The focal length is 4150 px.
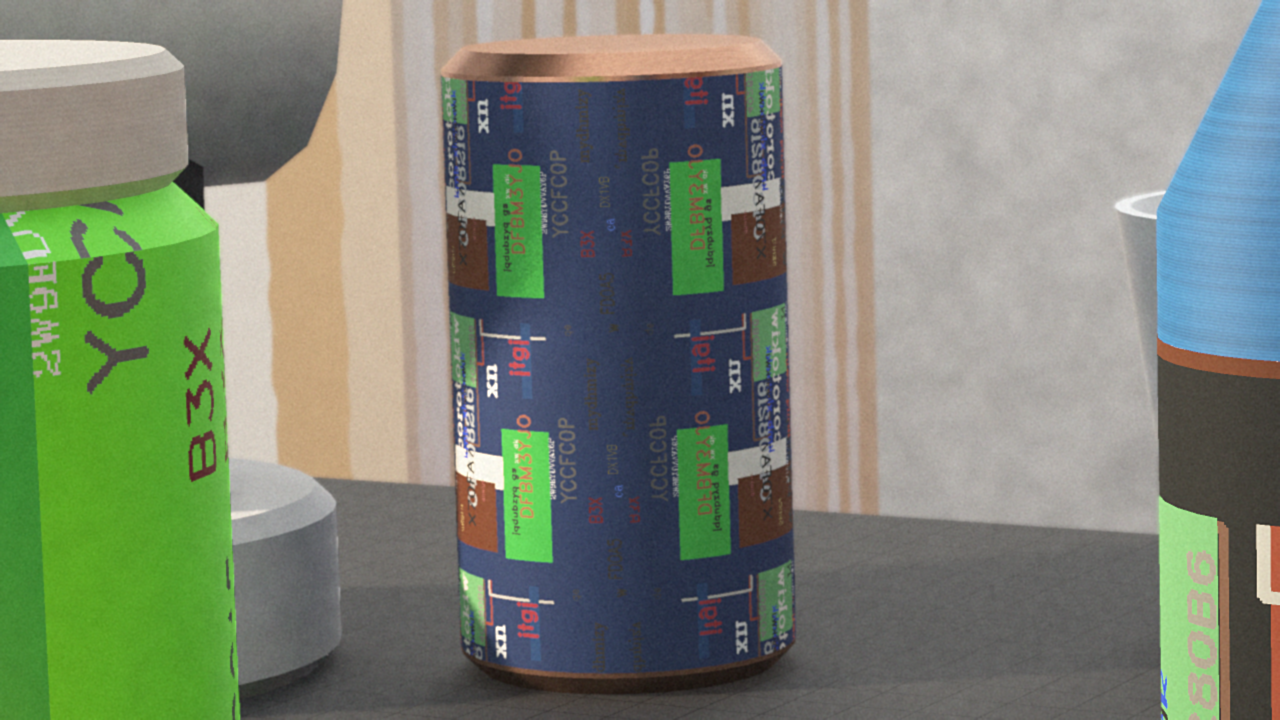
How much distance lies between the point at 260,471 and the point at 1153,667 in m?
0.186

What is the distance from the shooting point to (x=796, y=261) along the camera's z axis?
8.304 ft

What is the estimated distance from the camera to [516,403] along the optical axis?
2.575 ft

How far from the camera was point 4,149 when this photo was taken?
1.426 ft

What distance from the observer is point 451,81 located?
2.593 feet

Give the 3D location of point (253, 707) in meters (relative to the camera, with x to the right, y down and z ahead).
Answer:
(-0.073, 0.066, 0.788)

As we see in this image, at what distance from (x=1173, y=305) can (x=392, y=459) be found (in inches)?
64.90

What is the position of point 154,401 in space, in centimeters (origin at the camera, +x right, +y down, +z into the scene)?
(-5.2, 0.4, 44.8)

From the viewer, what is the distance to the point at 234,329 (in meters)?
2.204

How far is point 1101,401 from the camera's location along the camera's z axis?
13.360ft

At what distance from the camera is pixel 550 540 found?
0.785 metres

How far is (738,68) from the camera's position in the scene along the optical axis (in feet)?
2.560

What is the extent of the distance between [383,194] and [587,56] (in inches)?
54.27

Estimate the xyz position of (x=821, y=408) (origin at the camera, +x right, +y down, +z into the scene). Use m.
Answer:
(0.112, 0.030, 2.568)

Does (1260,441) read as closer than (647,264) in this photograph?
Yes

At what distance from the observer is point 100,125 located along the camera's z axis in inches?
17.45

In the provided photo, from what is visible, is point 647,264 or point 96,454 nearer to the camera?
point 96,454

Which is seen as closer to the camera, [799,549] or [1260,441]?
[1260,441]

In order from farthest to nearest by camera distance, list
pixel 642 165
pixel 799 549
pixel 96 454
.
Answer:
pixel 799 549, pixel 642 165, pixel 96 454

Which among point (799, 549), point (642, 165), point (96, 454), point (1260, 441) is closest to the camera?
point (96, 454)

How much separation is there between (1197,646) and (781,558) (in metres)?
0.276

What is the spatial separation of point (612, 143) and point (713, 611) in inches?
3.60
